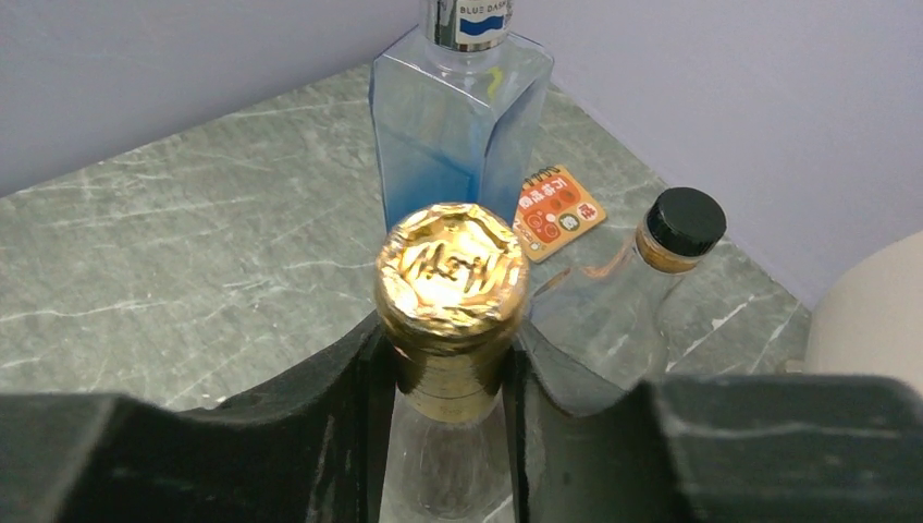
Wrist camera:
Question: How far forward until the jaws are level with the blue bottle @ column 463, row 73, in cm? Return JSON.
Answer: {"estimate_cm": 8.7}

Question: Quick one: is the small orange notebook @ column 558, row 213 leftward of the tool tip? Return JSON.
Answer: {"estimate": false}

Question: tcp to the small orange notebook @ column 558, row 213 along the approach axis, how far
In cm, please. Return JSON.
Answer: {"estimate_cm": 27.1}

Question: Hey, is the hand aimed at the blue bottle @ column 463, row 73 to within about 1.6 centimetres? Return JSON.
Answer: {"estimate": false}

